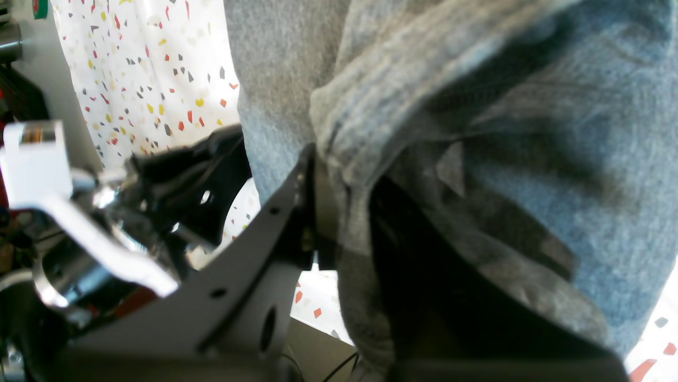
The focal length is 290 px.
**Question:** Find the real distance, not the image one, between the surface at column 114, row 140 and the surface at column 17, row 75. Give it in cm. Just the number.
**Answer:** 41.9

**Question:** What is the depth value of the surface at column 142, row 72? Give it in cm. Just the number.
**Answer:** 32.0

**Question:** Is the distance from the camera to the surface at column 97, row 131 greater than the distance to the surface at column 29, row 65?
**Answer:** No.

